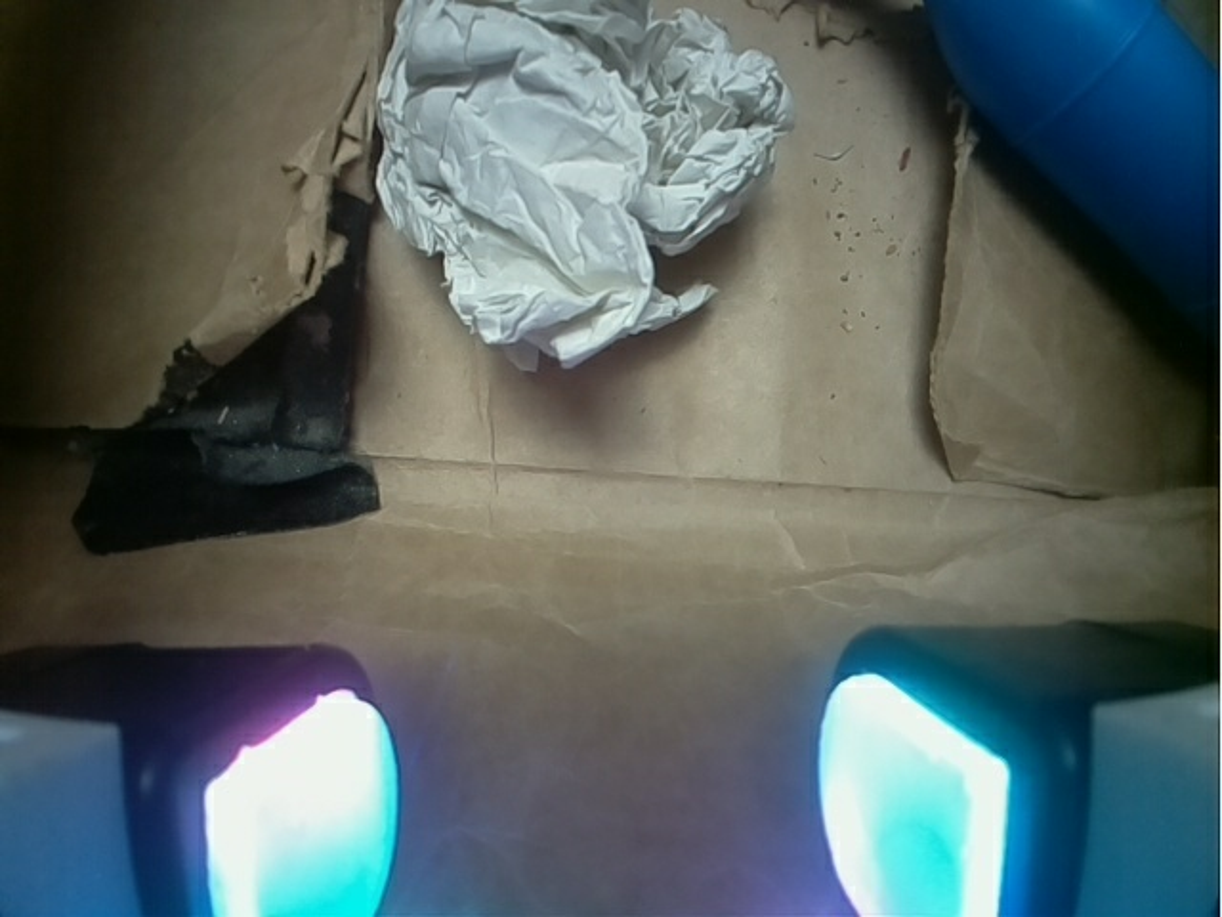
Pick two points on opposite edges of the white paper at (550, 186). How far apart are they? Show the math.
Actual size: about 5.5 cm
Opposite edges: (377, 186), (757, 186)
Size in pixels = 757 - 377 = 380 px
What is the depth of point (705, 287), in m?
0.100
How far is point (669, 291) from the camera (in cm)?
10.8
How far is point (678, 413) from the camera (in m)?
0.109
